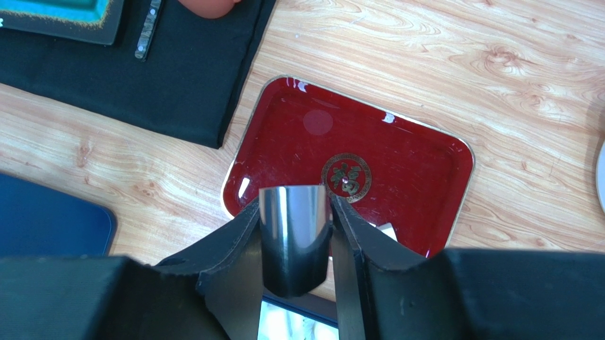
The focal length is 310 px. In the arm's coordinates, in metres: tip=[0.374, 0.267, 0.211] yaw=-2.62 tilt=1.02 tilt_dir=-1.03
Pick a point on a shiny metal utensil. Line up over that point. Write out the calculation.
Shiny metal utensil: at (293, 206)
Going straight down, the gripper lands at: (297, 203)
Error right in the image: about 0.000 m
Error up in the image: about -0.001 m
Image right, in the arm's axes = (cos(yaw), sin(yaw)) = (cos(-2.62), sin(-2.62)) = (-0.867, -0.498)
Image up, in the arm's axes = (-sin(yaw), cos(yaw)) = (0.498, -0.867)
Move = error right * image right + error up * image up = 0.000 * (-0.867, -0.498) + (-0.001) * (0.498, -0.867) = (0.000, 0.001) m
Goal = tip + move = (0.374, 0.267) + (0.000, 0.001) = (0.374, 0.268) m
Distance to move = sqrt(0.000^2 + 0.001^2) = 0.001 m
Lined up to begin with (within 0.02 m)? 0.001 < 0.02, so yes
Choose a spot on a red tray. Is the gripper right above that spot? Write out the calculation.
Red tray: at (322, 138)
Going straight down, the gripper lands at: (297, 203)
Error right in the image: about 0.020 m
Error up in the image: about 0.076 m
Image right, in the arm's axes = (cos(yaw), sin(yaw)) = (cos(-2.62), sin(-2.62)) = (-0.867, -0.498)
Image up, in the arm's axes = (-sin(yaw), cos(yaw)) = (0.498, -0.867)
Move = error right * image right + error up * image up = 0.020 * (-0.867, -0.498) + 0.076 * (0.498, -0.867) = (0.021, -0.076) m
Goal = tip + move = (0.374, 0.267) + (0.021, -0.076) = (0.395, 0.191) m
Distance to move = sqrt(0.021^2 + (-0.076)^2) = 0.079 m
Lined up (within 0.02 m)? 0.079 >= 0.02, so no
